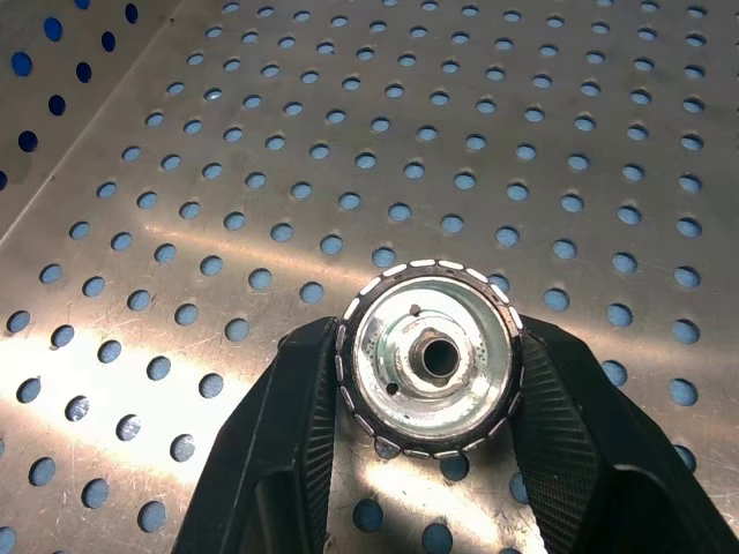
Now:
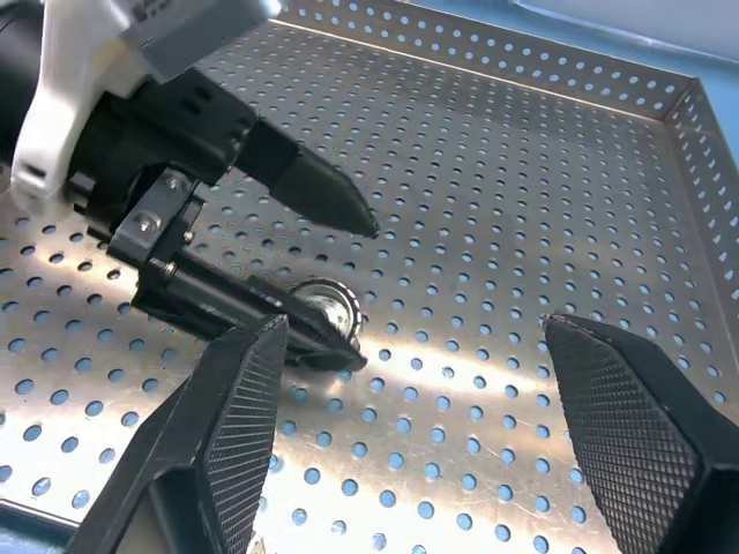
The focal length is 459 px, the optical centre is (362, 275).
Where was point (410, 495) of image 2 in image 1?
out of view
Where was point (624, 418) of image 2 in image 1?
on the gripper
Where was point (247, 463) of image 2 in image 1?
on the gripper
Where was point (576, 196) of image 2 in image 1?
out of view
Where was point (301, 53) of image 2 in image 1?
out of view
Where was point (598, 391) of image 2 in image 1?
on the gripper
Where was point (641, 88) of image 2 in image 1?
out of view
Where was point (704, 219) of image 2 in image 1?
out of view
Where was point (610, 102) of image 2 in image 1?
out of view
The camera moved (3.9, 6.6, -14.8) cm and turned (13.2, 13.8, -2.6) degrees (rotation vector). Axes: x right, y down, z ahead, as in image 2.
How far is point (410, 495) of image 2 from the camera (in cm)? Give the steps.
In image 1: out of view, so can't triangulate
Depth by eye ≈ 21.0 cm
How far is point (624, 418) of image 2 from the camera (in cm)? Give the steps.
In image 1: it moves with the camera, so can't triangulate
Depth by eye ≈ 7.4 cm
